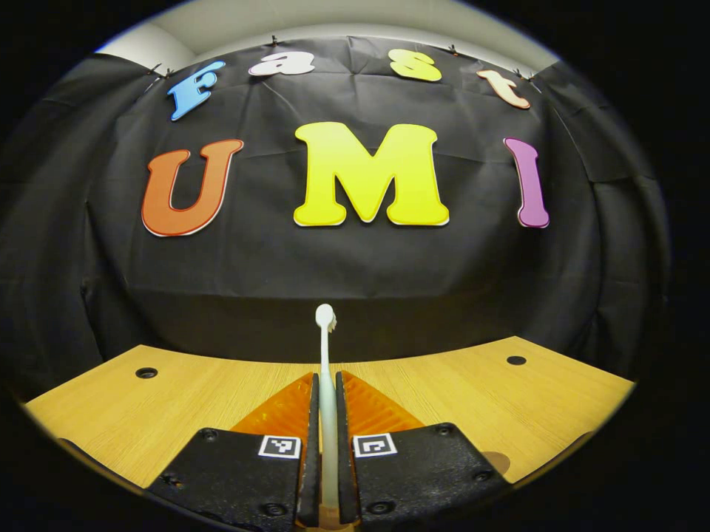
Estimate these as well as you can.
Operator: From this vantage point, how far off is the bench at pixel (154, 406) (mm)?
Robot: 201
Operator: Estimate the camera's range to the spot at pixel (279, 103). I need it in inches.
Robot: 19.3
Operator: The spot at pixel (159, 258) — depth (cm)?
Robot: 41.6
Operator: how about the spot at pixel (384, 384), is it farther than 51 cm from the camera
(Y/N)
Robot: N
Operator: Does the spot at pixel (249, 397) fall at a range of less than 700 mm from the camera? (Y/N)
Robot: Y
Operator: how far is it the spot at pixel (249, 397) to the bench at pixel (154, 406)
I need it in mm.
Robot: 173
